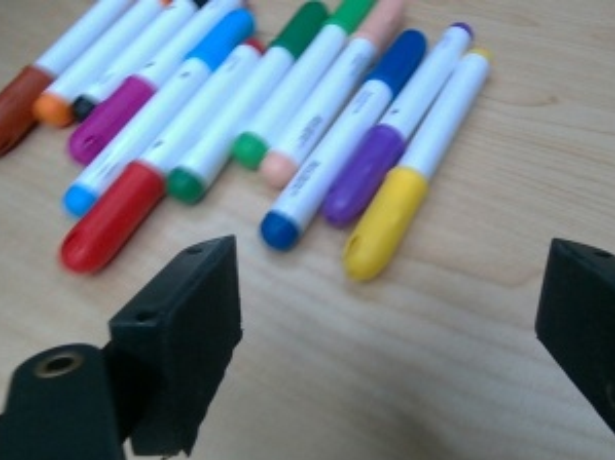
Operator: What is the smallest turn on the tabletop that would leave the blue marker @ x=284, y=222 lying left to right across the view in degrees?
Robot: 60°
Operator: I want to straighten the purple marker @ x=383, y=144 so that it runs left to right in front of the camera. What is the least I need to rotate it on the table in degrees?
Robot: 58°
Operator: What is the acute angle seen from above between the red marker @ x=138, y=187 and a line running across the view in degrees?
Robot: 64°
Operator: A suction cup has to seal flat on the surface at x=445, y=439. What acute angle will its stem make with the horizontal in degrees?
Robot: 90°
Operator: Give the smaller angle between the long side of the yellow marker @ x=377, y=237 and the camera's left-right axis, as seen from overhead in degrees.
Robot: 59°
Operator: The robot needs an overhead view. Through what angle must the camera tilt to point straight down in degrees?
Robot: 34°
